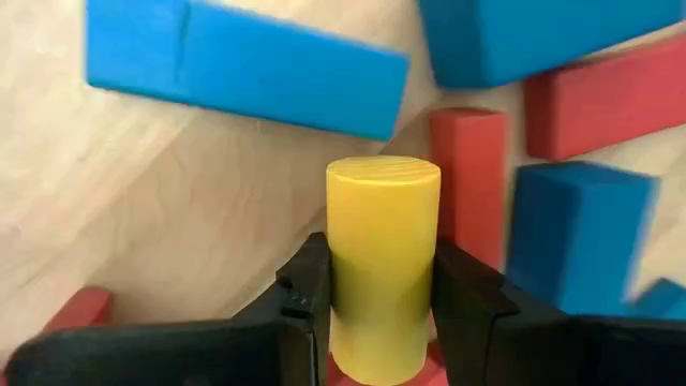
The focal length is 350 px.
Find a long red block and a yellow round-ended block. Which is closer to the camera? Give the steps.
Long red block: pixel (601, 102), depth ≈ 11.0 cm
Yellow round-ended block: pixel (382, 187), depth ≈ 7.7 cm
Depths: 7.7 < 11.0
Answer: yellow round-ended block
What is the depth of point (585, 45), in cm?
9.0
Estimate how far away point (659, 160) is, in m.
0.147
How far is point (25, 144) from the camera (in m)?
0.092
